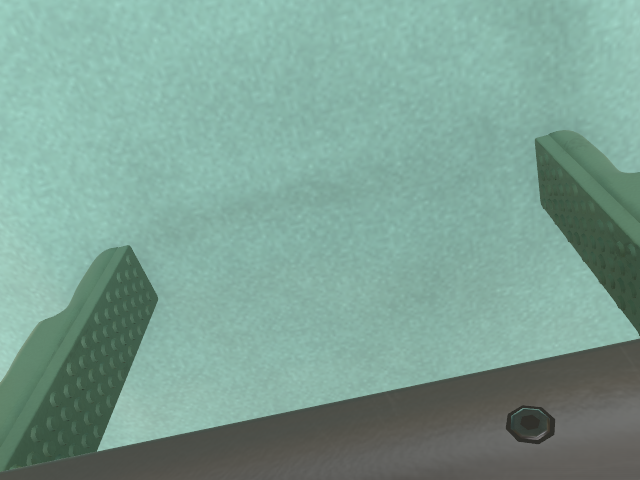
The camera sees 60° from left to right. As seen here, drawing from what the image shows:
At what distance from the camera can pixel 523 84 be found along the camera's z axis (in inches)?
6.25

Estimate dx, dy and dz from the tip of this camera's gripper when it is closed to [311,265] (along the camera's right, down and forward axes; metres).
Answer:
(-0.006, 0.013, 0.037)

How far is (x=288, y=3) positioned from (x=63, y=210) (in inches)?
3.77

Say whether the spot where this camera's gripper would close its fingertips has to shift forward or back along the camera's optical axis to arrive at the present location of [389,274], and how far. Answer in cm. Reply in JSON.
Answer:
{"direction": "forward", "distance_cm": 3.8}

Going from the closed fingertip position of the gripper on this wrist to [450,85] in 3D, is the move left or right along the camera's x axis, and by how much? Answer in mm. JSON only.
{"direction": "right", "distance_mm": 34}

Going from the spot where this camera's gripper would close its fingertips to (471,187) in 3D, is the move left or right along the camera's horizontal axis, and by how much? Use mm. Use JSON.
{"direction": "right", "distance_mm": 45}

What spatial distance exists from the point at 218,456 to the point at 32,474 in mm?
26

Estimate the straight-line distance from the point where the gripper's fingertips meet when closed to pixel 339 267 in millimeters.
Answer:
40

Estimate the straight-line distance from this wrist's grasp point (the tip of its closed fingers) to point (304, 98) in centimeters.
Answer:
3.9

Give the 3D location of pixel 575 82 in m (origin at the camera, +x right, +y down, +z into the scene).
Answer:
(0.071, -0.044, 0.155)

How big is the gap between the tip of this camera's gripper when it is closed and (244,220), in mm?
40

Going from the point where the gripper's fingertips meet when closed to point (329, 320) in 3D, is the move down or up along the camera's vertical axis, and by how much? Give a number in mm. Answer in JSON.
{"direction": "down", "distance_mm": 34}

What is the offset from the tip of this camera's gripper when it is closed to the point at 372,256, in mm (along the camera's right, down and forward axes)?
(15, 10, 34)

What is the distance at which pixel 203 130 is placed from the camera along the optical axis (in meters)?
0.166

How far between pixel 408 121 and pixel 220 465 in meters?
0.123

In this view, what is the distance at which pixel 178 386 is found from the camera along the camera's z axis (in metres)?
0.219

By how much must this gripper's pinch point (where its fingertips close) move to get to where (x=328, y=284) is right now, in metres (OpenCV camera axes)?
(0.000, 0.020, 0.042)

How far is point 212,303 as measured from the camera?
7.82 inches

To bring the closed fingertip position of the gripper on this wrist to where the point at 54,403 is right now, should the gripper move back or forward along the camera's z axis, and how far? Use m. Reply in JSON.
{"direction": "back", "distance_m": 0.045}

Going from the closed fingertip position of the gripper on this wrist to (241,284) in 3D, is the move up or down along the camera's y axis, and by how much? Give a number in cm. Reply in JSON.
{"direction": "down", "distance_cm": 2.0}
